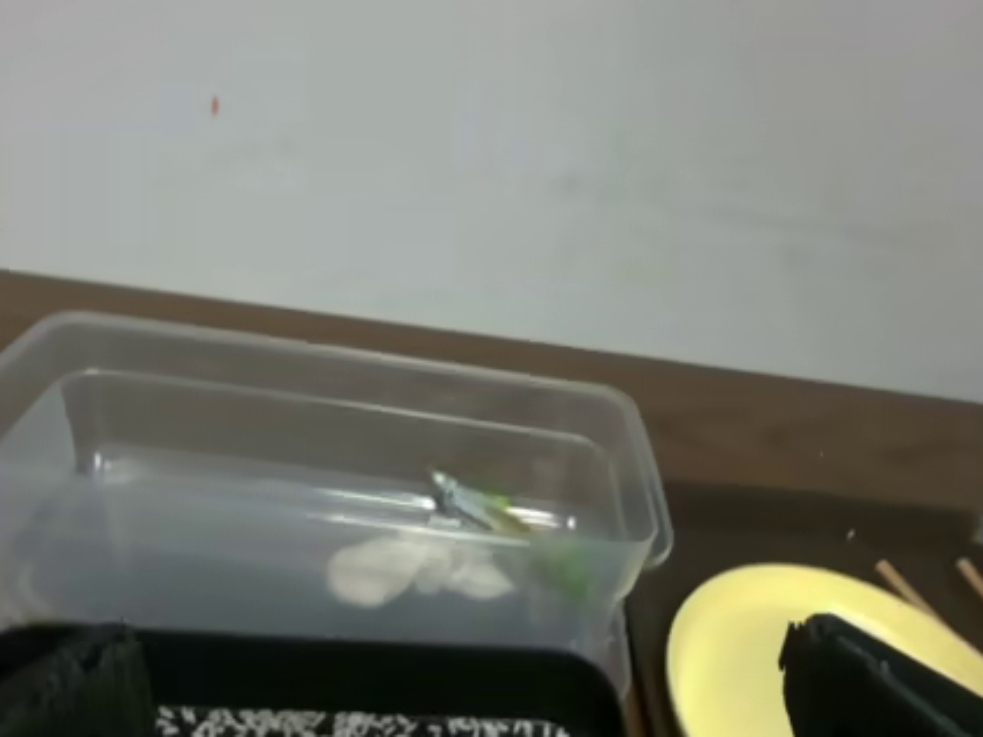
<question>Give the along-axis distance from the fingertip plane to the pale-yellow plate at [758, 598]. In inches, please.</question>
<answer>9.8</answer>
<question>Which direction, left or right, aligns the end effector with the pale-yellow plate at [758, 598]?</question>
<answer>right</answer>
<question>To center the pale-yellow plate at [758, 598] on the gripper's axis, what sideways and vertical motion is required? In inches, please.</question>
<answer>6.4 right, 8.3 down</answer>
